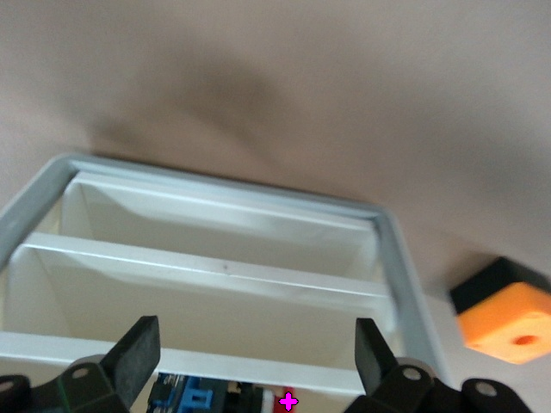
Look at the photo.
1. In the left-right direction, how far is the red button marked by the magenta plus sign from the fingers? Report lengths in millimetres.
16 mm to the right to line up with the red button marked by the magenta plus sign.
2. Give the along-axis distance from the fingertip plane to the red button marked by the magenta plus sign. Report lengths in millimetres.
Close to 14 mm.
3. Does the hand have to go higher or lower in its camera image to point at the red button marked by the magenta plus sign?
I'd say down.
